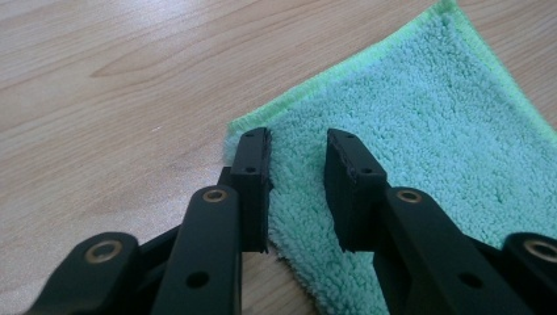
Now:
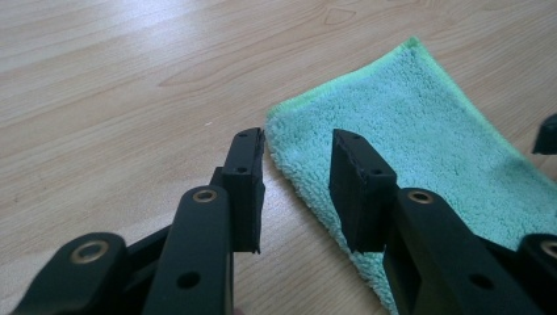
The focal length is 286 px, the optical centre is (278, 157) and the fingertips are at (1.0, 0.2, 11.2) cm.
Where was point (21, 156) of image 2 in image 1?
out of view
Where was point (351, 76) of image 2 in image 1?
[351, 63]
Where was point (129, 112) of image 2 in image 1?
[47, 114]
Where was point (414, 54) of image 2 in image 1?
[447, 23]
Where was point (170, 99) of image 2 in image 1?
[105, 95]
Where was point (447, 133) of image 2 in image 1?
[485, 140]
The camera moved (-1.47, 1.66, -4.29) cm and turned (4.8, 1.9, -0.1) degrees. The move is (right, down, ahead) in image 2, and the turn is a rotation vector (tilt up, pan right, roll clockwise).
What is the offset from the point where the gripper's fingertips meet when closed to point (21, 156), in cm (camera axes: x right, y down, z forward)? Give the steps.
Same point in image 1: out of view, so can't triangulate
Depth by eye ≈ 13.4 cm
Right of the camera ≈ -12.2 cm
Down from the camera ≈ 0.0 cm
From the fingertips = (right, down, depth) - fingertips = (-12.2, 0.0, 13.4) - (1.0, 0.2, 11.2) = (-13.2, -0.2, 2.2) cm
Would closing now pinch that exact spot? no
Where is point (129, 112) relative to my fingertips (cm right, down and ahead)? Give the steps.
Same point in image 1: (47, 114)
Lens distortion: small
With the camera's turn undone = (47, 114) rotated by (-4.8, -1.9, 0.1) degrees = (33, 137)
Parallax in x = 33 - 129 = -96 px
Pixels from centre = 33 - 278 = -245 px
Depth = (focal length * move right - pixels from centre * move ahead) / parallax = (286 * (-1.47) - (-245) * (-4.29)) / (-96) = (-420.42 - 1051.05) / (-96) = -1471.47 / (-96) = 15.3 cm
Right of the camera = (x - centre x) * depth / focal length = (129 - 278) * 15.3 / 286 = -8.0 cm
Down from the camera = (y - centre y) * depth / focal length = (112 - 157) * 15.3 / 286 = -2.4 cm
From the fingertips = (right, down, depth) - fingertips = (-8.0, -2.4, 15.3) - (1.0, 0.2, 11.2) = (-9.0, -2.6, 4.1) cm
Would closing now pinch that exact spot? no
